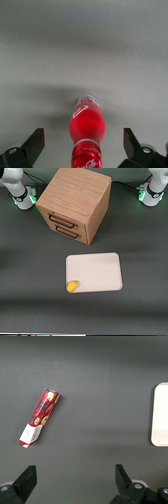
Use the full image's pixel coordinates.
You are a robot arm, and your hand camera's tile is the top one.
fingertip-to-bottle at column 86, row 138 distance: 0.9 in.
